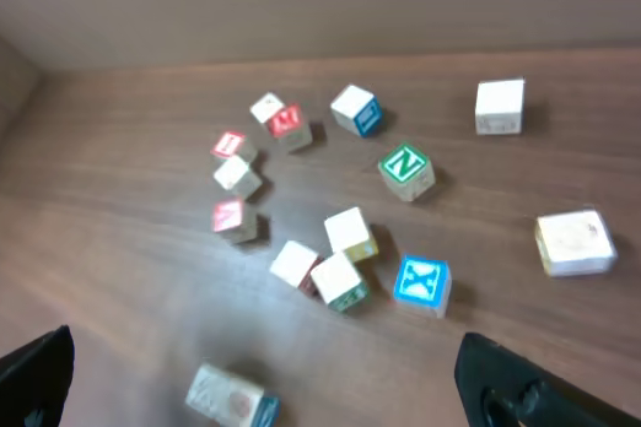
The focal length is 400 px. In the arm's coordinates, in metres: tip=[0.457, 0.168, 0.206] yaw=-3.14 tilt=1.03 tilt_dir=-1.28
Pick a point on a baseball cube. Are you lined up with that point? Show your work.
Baseball cube: pixel (572, 236)
Going straight down, the gripper lands at: (405, 409)
Offset right in the picture: about 0.118 m
Offset up in the picture: about 0.090 m
Picture right, in the arm's axes = (cos(yaw), sin(yaw)) = (cos(-3.14), sin(-3.14)) = (-1.000, -0.002)
Picture up, in the arm's axes = (-sin(yaw), cos(yaw)) = (0.002, -1.000)
Move = offset right * picture right + offset up * picture up = 0.118 * (-1.000, -0.002) + 0.090 * (0.002, -1.000) = (-0.118, -0.090) m
Target = tip + move = (0.457, 0.168) + (-0.118, -0.090) = (0.339, 0.078) m
Length of the move = sqrt((-0.118)^2 + (-0.090)^2) = 0.148 m
Lined up (within 0.02 m)? 0.148 >= 0.02, so no
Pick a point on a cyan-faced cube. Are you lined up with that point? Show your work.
Cyan-faced cube: pixel (423, 287)
Going straight down, the gripper lands at: (405, 409)
Offset right in the picture: about 0.027 m
Offset up in the picture: about 0.070 m
Picture right, in the arm's axes = (cos(yaw), sin(yaw)) = (cos(-3.14), sin(-3.14)) = (-1.000, -0.002)
Picture up, in the arm's axes = (-sin(yaw), cos(yaw)) = (0.002, -1.000)
Move = offset right * picture right + offset up * picture up = 0.027 * (-1.000, -0.002) + 0.070 * (0.002, -1.000) = (-0.027, -0.070) m
Target = tip + move = (0.457, 0.168) + (-0.027, -0.070) = (0.430, 0.098) m
Length of the move = sqrt((-0.027)^2 + (-0.070)^2) = 0.075 m
Lined up (within 0.02 m)? 0.075 >= 0.02, so no
